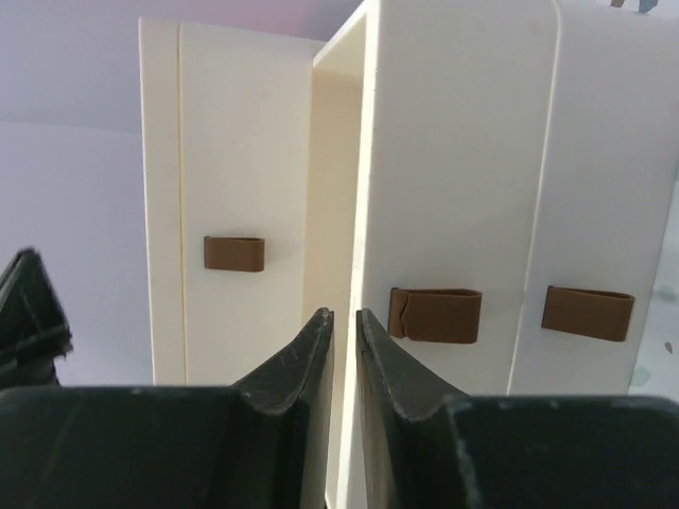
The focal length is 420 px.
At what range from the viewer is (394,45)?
5.77 inches

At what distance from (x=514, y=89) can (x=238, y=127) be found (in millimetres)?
154

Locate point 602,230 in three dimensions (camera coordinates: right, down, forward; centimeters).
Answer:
(11.6, -1.4, 18.9)

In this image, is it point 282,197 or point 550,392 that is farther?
point 282,197

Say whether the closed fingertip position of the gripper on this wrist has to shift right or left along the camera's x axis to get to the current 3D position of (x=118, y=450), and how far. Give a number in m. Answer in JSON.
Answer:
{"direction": "left", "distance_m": 0.016}

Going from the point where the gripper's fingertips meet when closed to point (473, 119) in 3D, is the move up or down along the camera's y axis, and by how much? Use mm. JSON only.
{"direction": "up", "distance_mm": 73}

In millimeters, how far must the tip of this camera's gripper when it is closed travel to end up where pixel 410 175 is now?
57

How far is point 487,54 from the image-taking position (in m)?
0.157

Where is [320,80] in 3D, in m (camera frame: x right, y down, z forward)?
(-0.016, -0.110, 0.252)

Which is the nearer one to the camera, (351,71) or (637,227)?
(637,227)

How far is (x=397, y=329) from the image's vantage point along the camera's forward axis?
16.6 centimetres

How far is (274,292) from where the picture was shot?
0.888ft

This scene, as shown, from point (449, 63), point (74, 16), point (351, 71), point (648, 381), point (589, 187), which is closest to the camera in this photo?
point (449, 63)

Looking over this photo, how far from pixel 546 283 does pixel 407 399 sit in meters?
0.141

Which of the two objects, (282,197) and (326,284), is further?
(326,284)

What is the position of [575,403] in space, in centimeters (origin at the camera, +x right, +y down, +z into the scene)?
(1.8, 1.1, 3.3)

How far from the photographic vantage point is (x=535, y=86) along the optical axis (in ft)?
0.542

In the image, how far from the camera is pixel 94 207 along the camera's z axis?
64.8 centimetres

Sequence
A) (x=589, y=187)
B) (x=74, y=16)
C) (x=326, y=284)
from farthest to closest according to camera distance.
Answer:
(x=74, y=16) → (x=326, y=284) → (x=589, y=187)

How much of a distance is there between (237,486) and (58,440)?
0.053 ft

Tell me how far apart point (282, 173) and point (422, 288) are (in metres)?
0.130

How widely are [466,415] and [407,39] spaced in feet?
0.482

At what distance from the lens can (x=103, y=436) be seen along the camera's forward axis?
0.104 ft

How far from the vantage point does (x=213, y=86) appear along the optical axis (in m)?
0.237

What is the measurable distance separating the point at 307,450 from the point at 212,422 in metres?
0.038

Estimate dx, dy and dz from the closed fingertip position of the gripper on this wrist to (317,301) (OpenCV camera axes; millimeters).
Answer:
(-19, 9, 132)

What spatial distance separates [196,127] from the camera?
0.785ft
